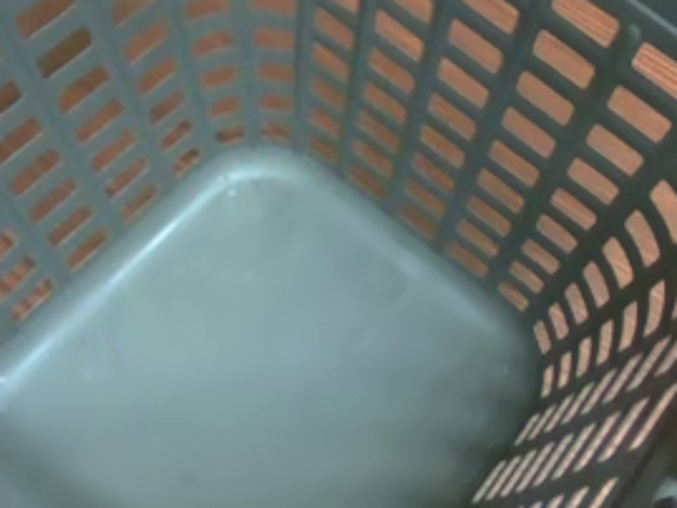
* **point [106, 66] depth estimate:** 36.8 cm
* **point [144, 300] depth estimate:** 45.7 cm
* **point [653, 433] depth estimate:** 20.8 cm
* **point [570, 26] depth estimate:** 28.4 cm
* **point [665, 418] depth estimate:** 20.9 cm
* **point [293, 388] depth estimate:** 44.2 cm
